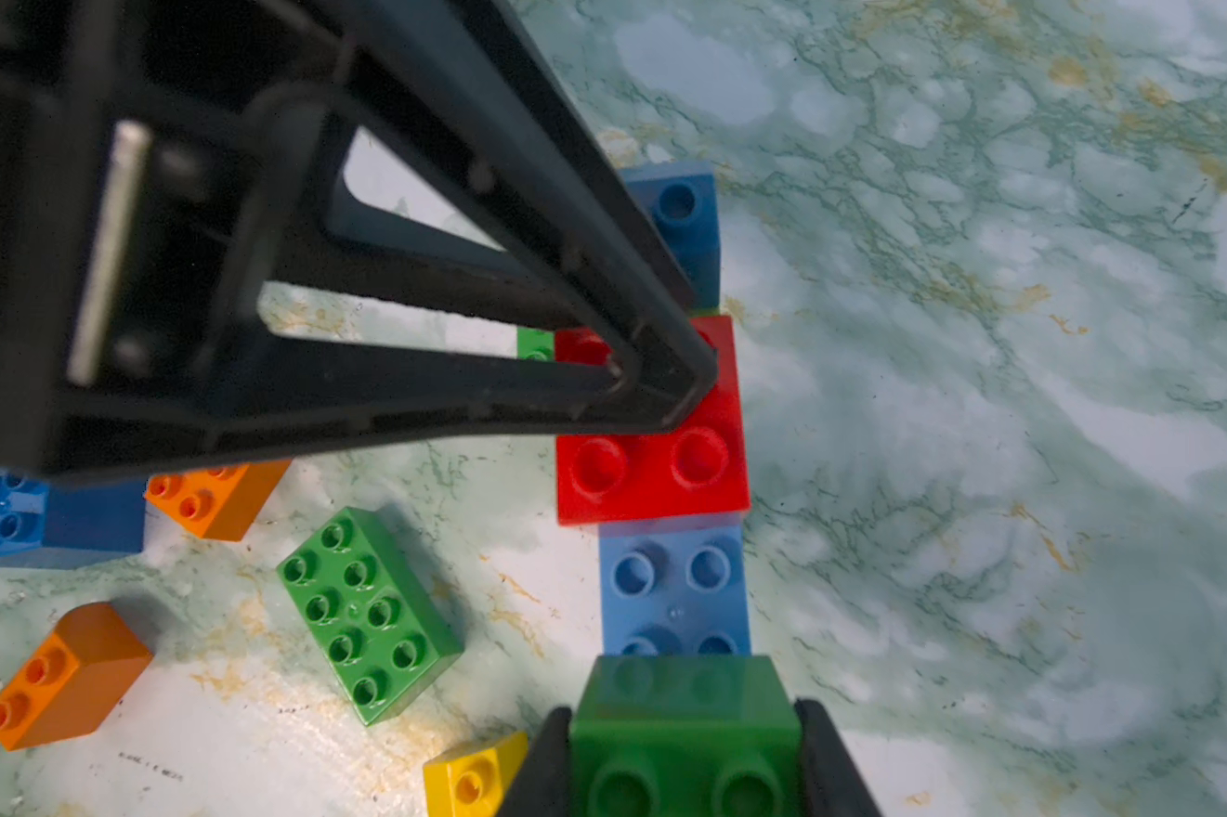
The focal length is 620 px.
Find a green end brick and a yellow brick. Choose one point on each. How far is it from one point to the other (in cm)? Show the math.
Green end brick: pixel (379, 628), depth ≈ 20.8 cm
Yellow brick: pixel (472, 772), depth ≈ 18.2 cm
Offset across the image ≈ 4.9 cm
Depth offset = 20.8 - 18.2 = 2.6 cm
Total distance = sqrt(offset across the image^2 + depth offset^2) = sqrt(4.9^2 + 2.6^2) = 5.5 cm
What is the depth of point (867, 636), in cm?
21.2
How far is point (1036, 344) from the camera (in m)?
0.234
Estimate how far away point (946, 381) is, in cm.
23.4
